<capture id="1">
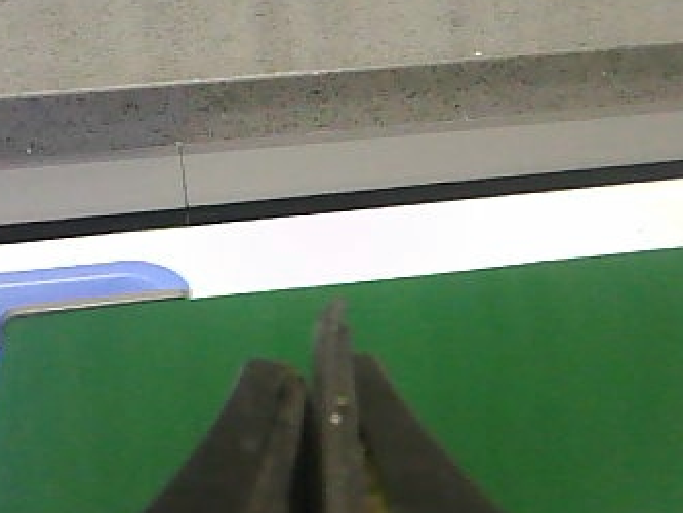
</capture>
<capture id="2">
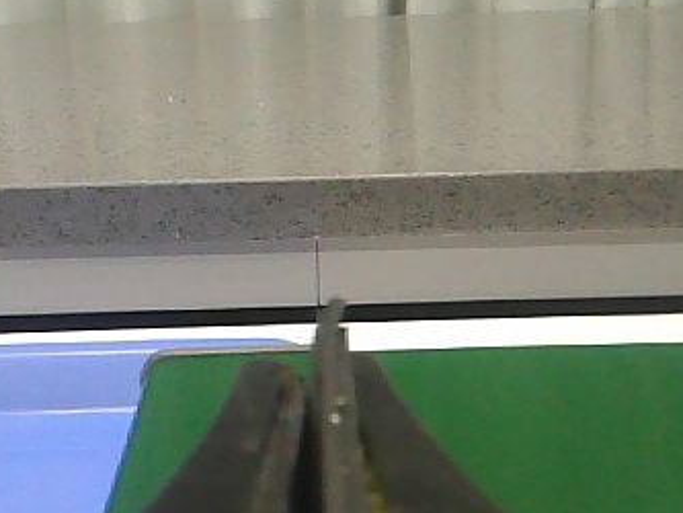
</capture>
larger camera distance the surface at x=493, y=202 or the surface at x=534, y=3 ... The surface at x=534, y=3.
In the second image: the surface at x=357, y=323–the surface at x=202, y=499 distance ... 0.55 m.
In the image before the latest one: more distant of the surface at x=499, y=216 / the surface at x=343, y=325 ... The surface at x=499, y=216.
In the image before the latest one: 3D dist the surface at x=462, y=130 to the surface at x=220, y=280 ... 0.17 m.
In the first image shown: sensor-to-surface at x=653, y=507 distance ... 0.33 m.
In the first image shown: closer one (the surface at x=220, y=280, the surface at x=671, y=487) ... The surface at x=671, y=487.
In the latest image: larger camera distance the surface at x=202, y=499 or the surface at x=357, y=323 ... The surface at x=357, y=323.
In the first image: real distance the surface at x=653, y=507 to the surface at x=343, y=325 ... 0.24 m.
